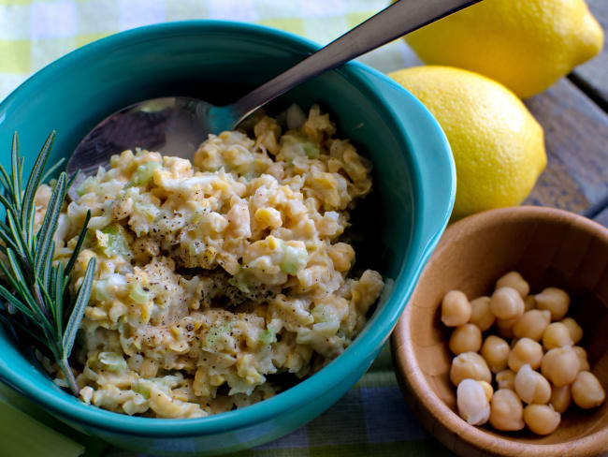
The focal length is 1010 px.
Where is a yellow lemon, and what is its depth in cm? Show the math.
Location: (482, 135)
Endpoints: (433, 66), (523, 199)
Apparent size = √((523 − 433)² + (199 − 66)²) = 161 px
Physical size ≈ 5.3 cm
Distance = focal length × physical size ÷ apparent size = 1010 × 5.3 ÷ 161 = 33.2 cm
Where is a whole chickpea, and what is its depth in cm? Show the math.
Location: (472, 402)
Endpoints: (465, 379), (480, 424)
Apparent size = √((480 − 465)² + (424 − 379)²) = 47 px
Physical size ≈ 1.4 cm
Distance = focal length × physical size ÷ apparent size = 1010 × 1.4 ÷ 47 = 30.1 cm
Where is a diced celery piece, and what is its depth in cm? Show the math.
Location: (302, 146)
Endpoints: (282, 138), (319, 154)
Apparent size = √((319 − 282)² + (154 − 138)²) = 40 px
Physical size ≈ 1.2 cm
Distance = focal length × physical size ÷ apparent size = 1010 × 1.2 ÷ 40 = 30.3 cm
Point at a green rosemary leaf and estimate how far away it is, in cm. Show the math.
Location: (50, 223)
Endpoints: (36, 274), (64, 173)
Apparent size = √((64 − 36)² + (274 − 173)²) = 105 px
Physical size ≈ 2.9 cm
Distance = focal length × physical size ÷ apparent size = 1010 × 2.9 ÷ 105 = 27.9 cm
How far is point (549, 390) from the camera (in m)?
0.315
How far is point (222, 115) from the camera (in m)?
0.325
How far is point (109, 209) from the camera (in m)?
0.288
